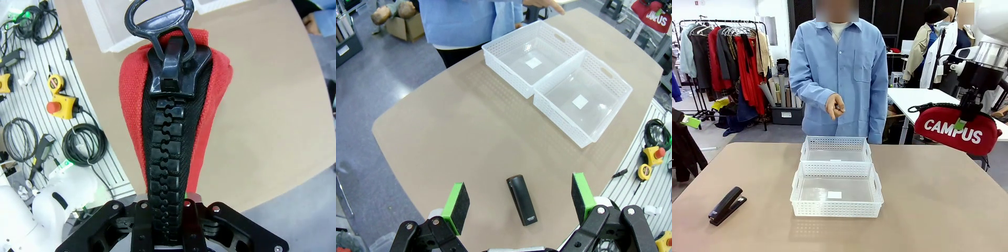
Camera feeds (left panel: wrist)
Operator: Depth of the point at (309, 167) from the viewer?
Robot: 0.429 m.
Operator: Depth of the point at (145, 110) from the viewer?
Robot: 0.087 m.
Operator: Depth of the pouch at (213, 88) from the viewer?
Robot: 0.087 m.
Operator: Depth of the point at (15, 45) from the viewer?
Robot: 0.566 m.
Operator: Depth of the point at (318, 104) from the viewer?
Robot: 0.392 m.
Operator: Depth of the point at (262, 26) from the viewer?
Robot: 0.372 m.
